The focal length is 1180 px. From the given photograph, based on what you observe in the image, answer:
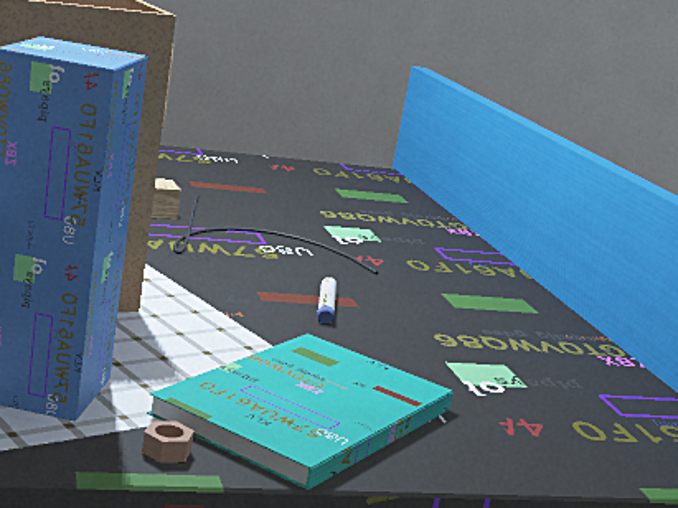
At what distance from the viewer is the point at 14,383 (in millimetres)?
686

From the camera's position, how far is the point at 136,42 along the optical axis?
813mm

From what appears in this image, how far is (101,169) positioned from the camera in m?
0.645

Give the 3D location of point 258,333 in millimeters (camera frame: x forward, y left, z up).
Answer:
(883, 61, -60)

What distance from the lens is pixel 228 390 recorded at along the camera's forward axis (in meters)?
0.738

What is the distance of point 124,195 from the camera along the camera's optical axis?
70.3 cm

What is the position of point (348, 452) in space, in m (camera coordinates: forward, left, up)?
(0.691, -0.006, -0.117)

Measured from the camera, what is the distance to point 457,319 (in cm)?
99.8

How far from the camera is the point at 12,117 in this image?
2.111 ft

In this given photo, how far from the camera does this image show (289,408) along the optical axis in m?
0.728

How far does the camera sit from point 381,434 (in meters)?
0.724
